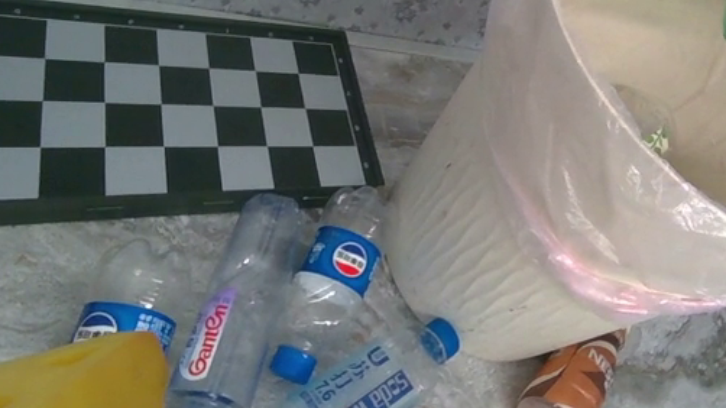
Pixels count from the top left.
Q1. does the gripper need to shift right to line up with the chessboard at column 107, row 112
A1. No.

Q2. Give the along-axis distance from the fingertip plane to the chessboard. Answer in a sentence.
A2. In the gripper's forward direction, the gap from the tips to the chessboard measures 32.9 cm.

